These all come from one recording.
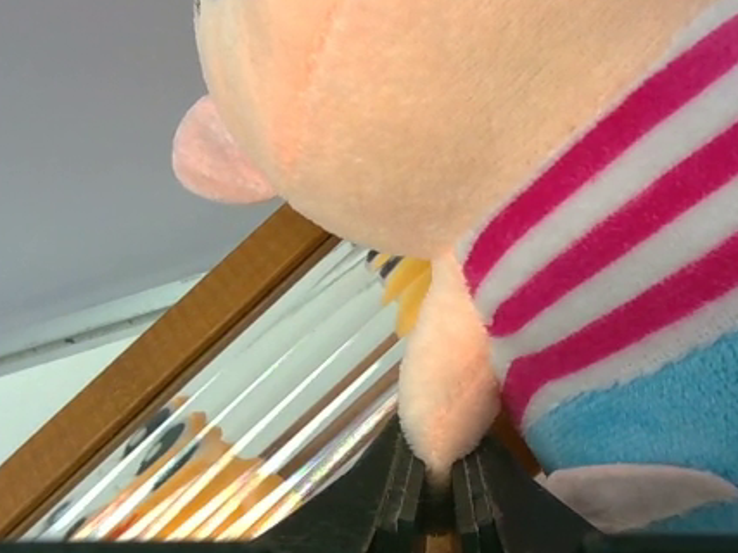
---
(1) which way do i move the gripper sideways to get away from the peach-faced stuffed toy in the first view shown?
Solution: Left
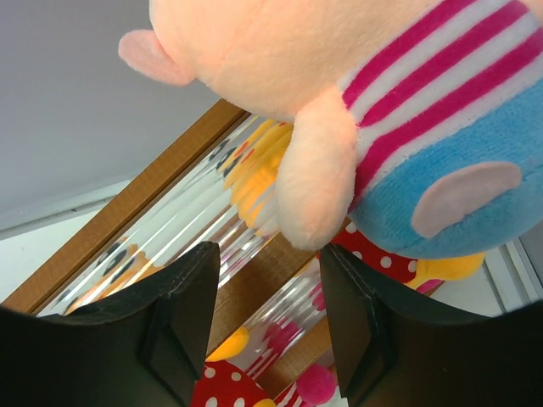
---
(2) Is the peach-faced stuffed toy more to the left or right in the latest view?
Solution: Right
